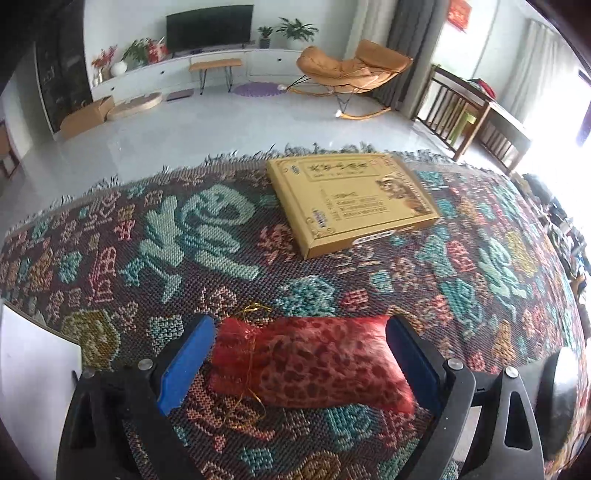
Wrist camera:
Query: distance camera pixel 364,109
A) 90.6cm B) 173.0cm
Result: B
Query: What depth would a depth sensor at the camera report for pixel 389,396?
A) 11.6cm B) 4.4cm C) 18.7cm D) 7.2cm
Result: A
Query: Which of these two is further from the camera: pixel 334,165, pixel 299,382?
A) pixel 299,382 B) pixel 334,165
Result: B
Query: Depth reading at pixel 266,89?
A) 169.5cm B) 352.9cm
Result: A
